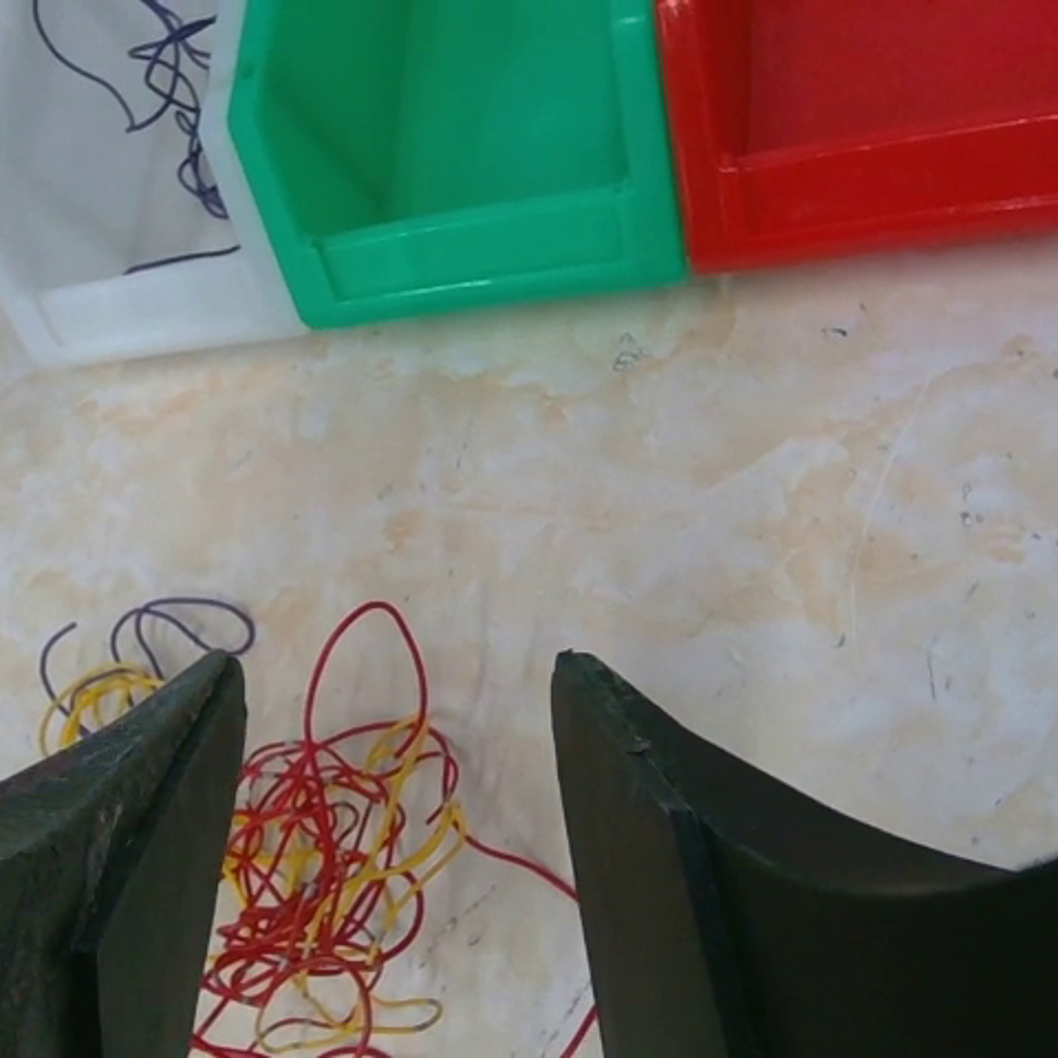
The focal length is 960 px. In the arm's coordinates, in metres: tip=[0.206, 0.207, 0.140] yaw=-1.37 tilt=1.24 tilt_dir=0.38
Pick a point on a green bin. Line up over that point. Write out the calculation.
Green bin: pixel (448, 122)
Where the gripper would land: (626, 748)
Error right in the picture ≈ -0.046 m
Error up in the picture ≈ 0.216 m
Picture right, in the arm's axes = (cos(yaw), sin(yaw)) = (cos(-1.37), sin(-1.37)) = (0.199, -0.980)
Picture up, in the arm's axes = (-sin(yaw), cos(yaw)) = (0.980, 0.199)
Move = error right × picture right + error up × picture up = -0.046 × (0.199, -0.980) + 0.216 × (0.980, 0.199) = (0.203, 0.088) m
Target = tip + move = (0.206, 0.207) + (0.203, 0.088) = (0.409, 0.295) m
Distance to move = √(0.203² + 0.088²) = 0.221 m
Already lined up (within 0.02 m)? 0.221 ≥ 0.02, so no
